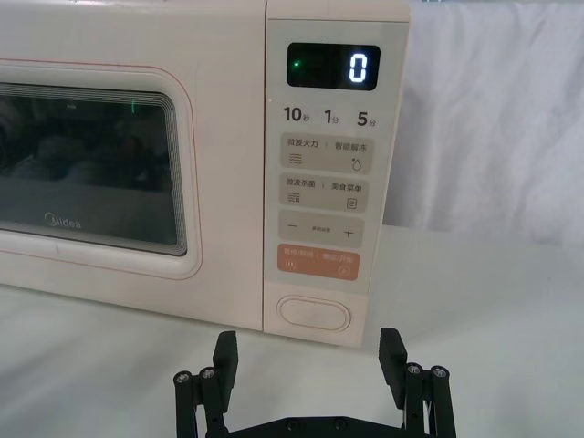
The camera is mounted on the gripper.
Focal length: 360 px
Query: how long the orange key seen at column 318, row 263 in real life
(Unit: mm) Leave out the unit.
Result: 60
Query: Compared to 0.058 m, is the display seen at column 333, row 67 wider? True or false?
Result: False
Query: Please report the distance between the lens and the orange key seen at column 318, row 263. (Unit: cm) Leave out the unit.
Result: 26.2
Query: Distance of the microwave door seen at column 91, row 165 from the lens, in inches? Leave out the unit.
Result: 10.8
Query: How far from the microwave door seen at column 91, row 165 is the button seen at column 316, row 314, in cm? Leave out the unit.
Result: 20.8
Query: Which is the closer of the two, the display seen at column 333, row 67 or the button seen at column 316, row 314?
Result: display
